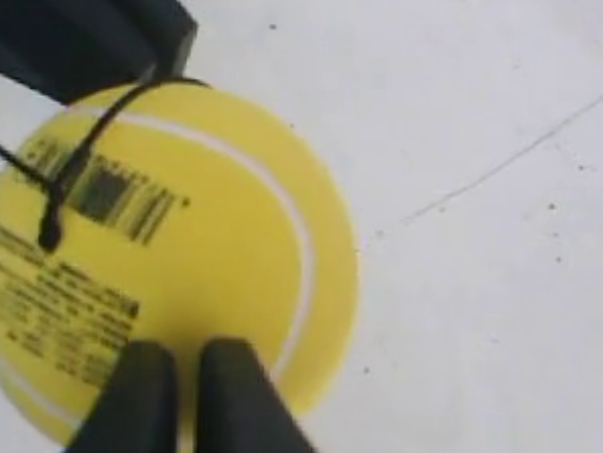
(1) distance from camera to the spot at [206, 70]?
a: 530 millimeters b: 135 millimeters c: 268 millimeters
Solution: c
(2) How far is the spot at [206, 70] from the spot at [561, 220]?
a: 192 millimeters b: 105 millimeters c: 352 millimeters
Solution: b
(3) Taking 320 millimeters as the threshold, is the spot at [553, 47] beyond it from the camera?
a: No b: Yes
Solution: a
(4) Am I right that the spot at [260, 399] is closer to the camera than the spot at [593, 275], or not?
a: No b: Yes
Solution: b
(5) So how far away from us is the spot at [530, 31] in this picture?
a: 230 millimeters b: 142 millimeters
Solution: a
